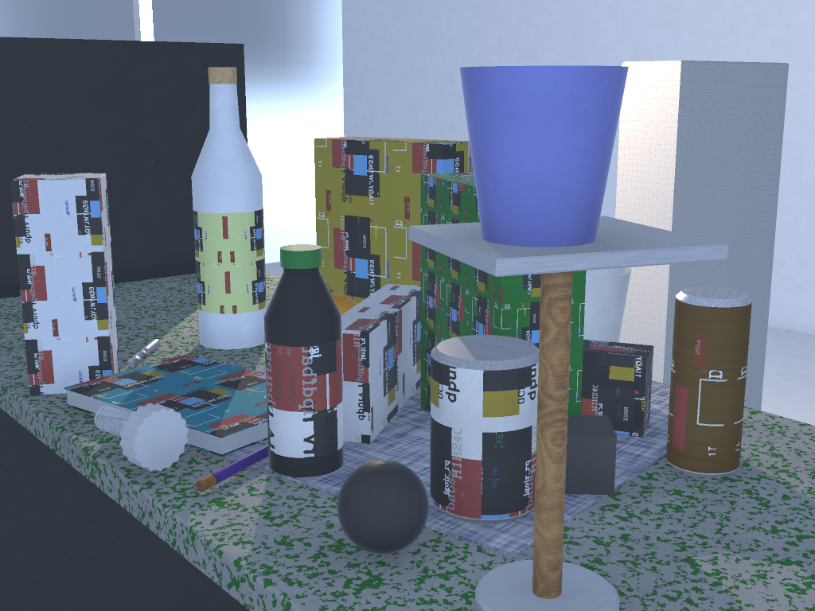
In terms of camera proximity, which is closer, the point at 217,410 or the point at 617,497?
the point at 617,497

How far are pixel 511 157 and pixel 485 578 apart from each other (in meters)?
0.247

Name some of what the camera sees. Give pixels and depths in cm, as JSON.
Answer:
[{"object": "pen", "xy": [232, 468], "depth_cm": 71.0}, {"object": "box", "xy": [65, 278], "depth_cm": 89.2}]

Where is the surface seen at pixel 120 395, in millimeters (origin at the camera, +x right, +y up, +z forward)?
(-250, -78, 850)

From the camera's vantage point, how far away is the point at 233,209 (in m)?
1.037

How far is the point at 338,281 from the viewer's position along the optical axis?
109.1cm

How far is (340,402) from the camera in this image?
2.362 feet

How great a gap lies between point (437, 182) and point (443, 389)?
22.0 cm

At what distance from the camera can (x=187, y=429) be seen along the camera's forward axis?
0.743m

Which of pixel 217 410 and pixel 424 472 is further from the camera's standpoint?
pixel 217 410

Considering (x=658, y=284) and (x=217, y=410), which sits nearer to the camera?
(x=217, y=410)

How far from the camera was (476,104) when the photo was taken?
0.451 metres

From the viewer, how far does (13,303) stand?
4.263ft

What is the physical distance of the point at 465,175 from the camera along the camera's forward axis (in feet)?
2.639

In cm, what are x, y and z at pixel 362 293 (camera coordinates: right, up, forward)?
(-4.9, 1.3, 107.2)

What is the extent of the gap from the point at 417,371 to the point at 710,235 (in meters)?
1.672

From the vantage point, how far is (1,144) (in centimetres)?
129.7

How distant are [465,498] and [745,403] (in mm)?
2188
